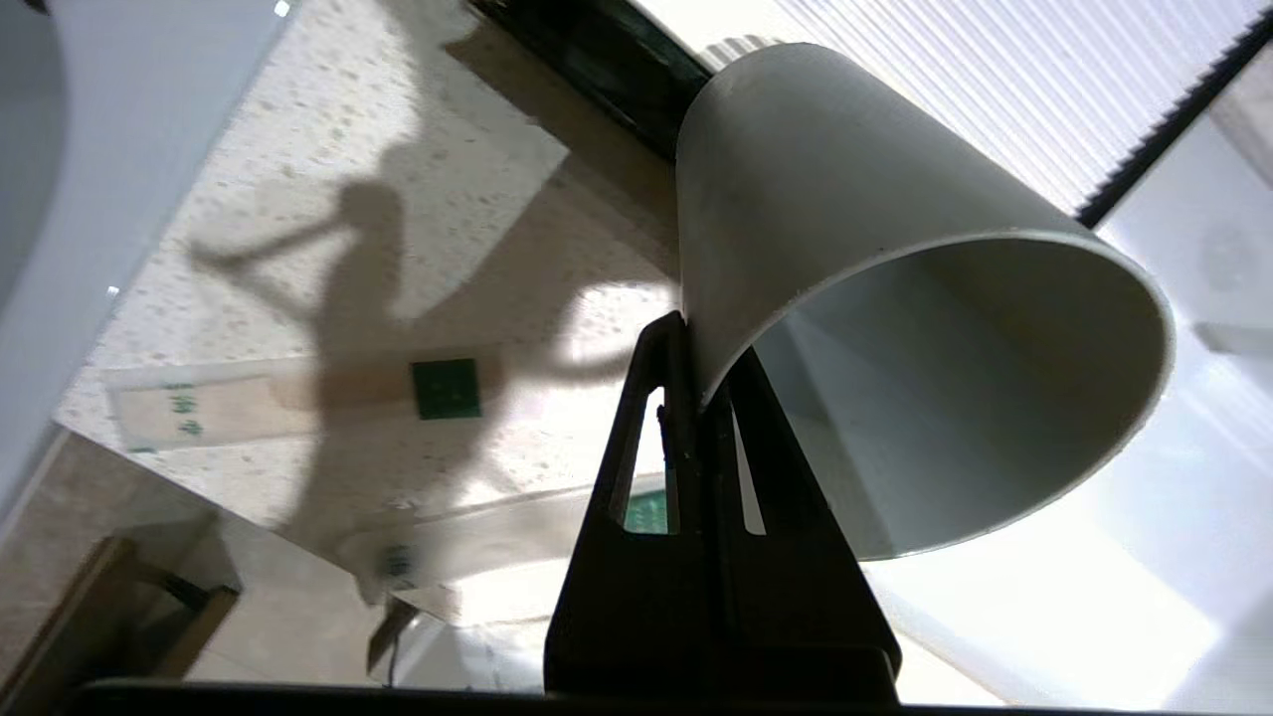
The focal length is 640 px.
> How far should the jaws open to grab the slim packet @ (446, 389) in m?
0.03
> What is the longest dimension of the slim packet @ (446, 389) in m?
0.17
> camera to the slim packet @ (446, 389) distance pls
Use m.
0.29
